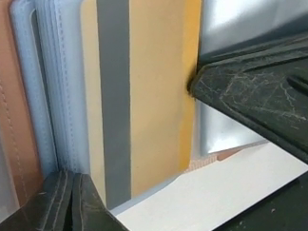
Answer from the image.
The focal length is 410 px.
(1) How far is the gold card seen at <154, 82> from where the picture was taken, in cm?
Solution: Approximately 15.4 centimetres.
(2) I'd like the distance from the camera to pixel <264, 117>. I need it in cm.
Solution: Roughly 16.7 centimetres.
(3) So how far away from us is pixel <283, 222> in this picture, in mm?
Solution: It's about 305 millimetres away.
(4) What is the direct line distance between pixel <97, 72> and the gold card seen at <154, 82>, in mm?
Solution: Approximately 27 millimetres.
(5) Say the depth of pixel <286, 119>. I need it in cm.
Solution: Depth: 16.7 centimetres.
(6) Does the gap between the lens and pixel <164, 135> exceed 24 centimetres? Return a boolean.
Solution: false
